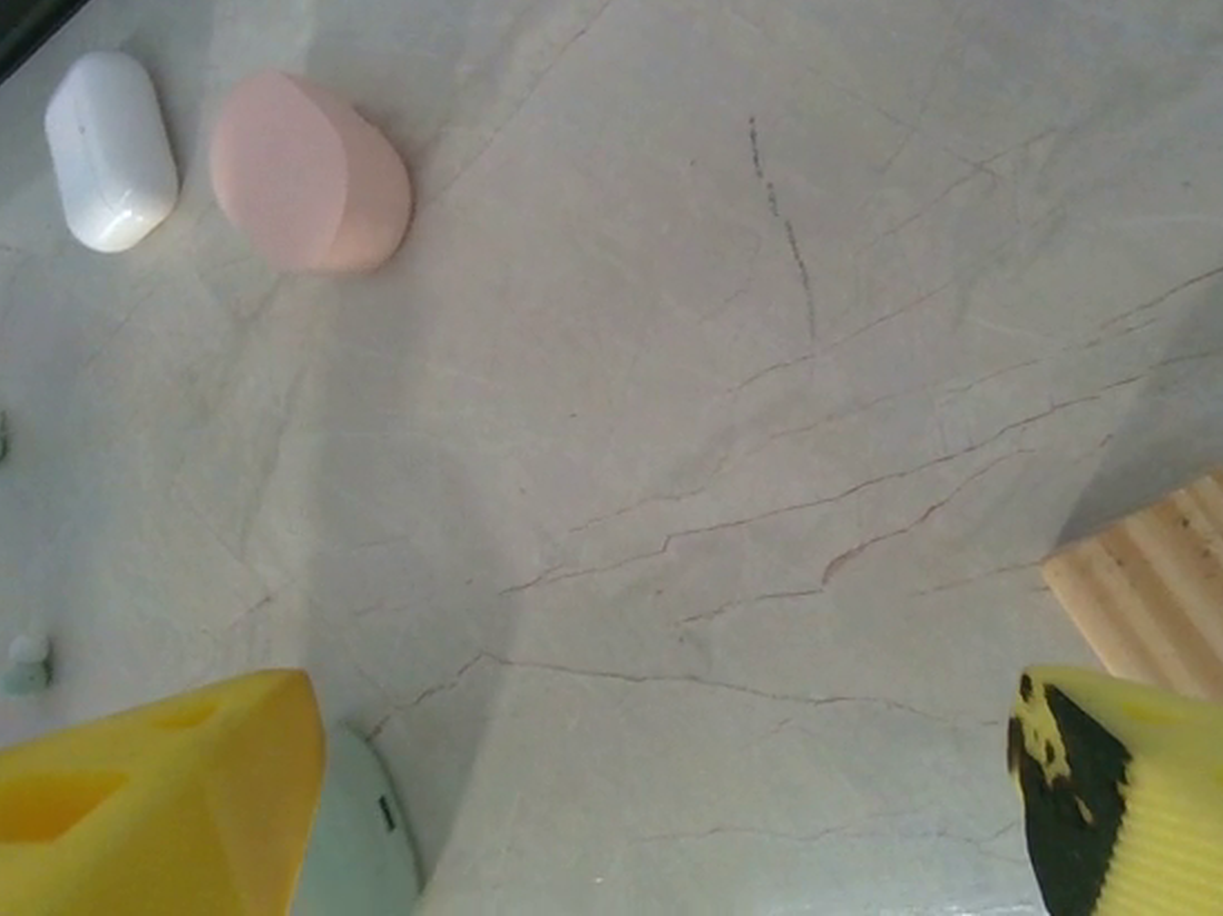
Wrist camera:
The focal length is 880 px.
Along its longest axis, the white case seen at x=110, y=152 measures 0.06 metres.
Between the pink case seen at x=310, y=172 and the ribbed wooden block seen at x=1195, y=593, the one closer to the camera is the ribbed wooden block.
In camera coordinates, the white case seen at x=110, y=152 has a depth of 0.26 metres.
